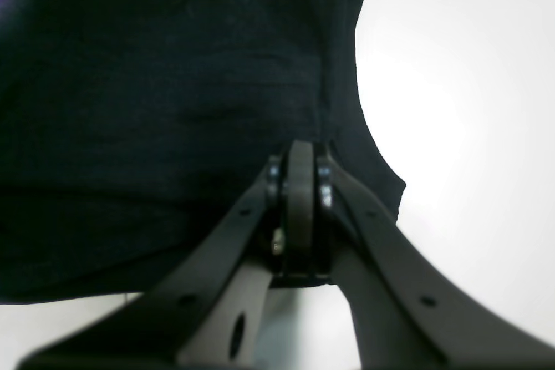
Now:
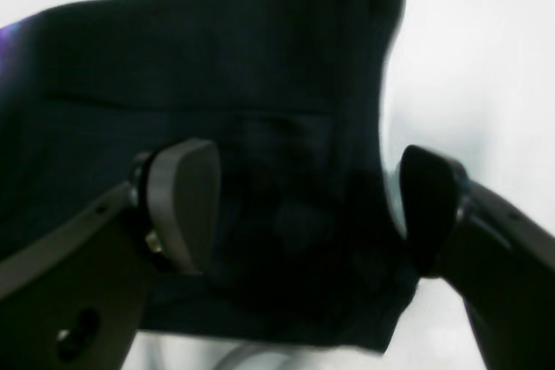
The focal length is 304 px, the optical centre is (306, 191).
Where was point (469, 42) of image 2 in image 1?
[409, 21]
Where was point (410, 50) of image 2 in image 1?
[371, 22]
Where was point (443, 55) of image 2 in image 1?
[394, 28]
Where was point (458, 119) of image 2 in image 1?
[410, 74]
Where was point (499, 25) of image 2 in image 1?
[427, 12]
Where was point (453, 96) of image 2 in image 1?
[404, 57]
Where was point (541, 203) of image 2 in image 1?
[475, 137]
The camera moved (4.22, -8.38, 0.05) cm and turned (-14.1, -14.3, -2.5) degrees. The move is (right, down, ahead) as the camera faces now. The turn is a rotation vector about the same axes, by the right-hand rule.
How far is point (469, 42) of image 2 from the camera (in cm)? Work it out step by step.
In image 1: (409, 21)
Lens distortion: small
With the camera's turn undone = (409, 21) rotated by (14.1, 14.3, 2.5) degrees = (553, -127)
Parallax in y = -127 − 42 = -169 px
Pixels from centre = -127 − 191 = -318 px
Depth = (focal length × move down − pixels from centre × move ahead) ÷ parallax = (304 × (-8.38) − (-318) × 0.05) ÷ (-169) = (-2547.52 − (-15.9)) ÷ (-169) = -2531.62 ÷ (-169) = 15.0 cm
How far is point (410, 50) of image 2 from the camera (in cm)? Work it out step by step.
In image 1: (371, 22)
Lens distortion: small
With the camera's turn undone = (371, 22) rotated by (14.1, 14.3, 2.5) degrees = (494, -116)
Parallax in y = -116 − 50 = -166 px
Pixels from centre = -116 − 191 = -307 px
Depth = (focal length × move down − pixels from centre × move ahead) ÷ parallax = (304 × (-8.38) − (-307) × 0.05) ÷ (-166) = (-2547.52 − (-15.35)) ÷ (-166) = -2532.17 ÷ (-166) = 15.3 cm
